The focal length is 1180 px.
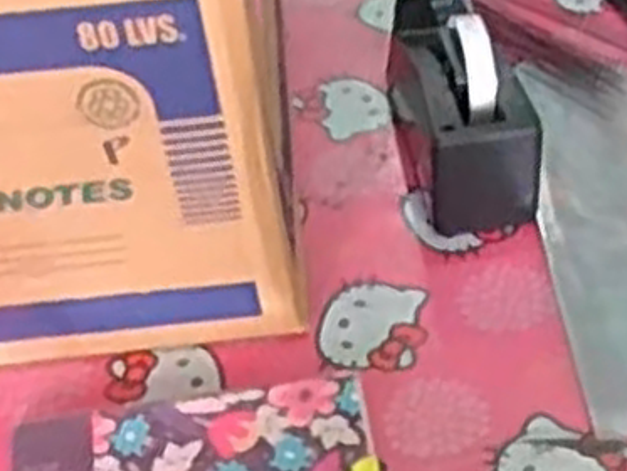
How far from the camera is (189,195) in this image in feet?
2.348

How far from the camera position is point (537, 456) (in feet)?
2.355

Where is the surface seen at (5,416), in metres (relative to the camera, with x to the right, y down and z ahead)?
(-0.199, 0.119, 0.788)

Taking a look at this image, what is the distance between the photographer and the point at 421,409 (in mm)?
755

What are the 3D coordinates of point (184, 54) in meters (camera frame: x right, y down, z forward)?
(-0.067, -0.095, 0.648)

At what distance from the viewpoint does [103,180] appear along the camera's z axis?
27.58 inches

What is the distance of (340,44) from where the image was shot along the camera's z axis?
1.110 metres

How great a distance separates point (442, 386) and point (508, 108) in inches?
8.31

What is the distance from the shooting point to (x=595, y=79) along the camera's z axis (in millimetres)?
1009

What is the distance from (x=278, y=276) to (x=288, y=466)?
0.404 ft

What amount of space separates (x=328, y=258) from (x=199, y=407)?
16.5 cm

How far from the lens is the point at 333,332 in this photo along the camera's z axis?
2.693 ft

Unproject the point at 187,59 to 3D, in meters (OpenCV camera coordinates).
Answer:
(-0.065, -0.092, 0.650)

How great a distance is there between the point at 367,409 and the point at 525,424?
0.102 meters

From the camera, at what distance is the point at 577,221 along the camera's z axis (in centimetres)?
89.0

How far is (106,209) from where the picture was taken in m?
0.720
